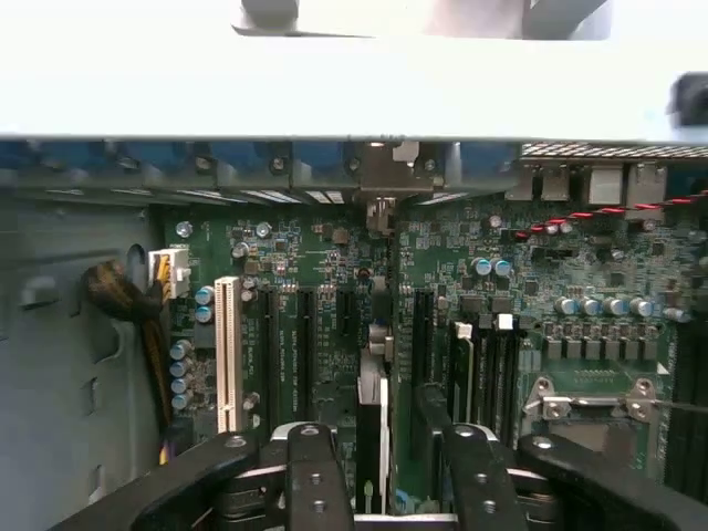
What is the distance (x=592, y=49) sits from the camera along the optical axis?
0.076 m

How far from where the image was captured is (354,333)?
0.233 meters

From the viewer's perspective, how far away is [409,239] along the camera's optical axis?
9.02 inches

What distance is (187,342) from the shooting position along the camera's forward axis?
0.766 ft

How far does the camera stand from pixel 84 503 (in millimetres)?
174

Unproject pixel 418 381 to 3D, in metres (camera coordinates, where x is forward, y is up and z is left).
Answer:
(0.232, -0.059, -0.035)

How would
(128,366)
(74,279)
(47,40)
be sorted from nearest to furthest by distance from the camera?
(47,40) < (74,279) < (128,366)

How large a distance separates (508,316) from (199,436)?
0.574 feet

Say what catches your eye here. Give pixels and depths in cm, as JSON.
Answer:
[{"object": "motherboard", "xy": [553, 278], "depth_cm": 23.1}]

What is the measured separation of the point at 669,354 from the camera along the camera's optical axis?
9.29 inches

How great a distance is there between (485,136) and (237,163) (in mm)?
62

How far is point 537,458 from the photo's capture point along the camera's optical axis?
0.305ft

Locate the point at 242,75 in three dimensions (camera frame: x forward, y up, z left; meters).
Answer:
(0.076, 0.034, 0.019)

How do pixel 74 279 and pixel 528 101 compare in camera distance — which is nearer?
pixel 528 101

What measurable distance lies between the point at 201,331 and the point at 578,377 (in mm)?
205

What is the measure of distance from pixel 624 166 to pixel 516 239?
0.190 feet

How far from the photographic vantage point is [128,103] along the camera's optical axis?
0.076 m

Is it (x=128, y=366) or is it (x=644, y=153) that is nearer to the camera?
(x=644, y=153)
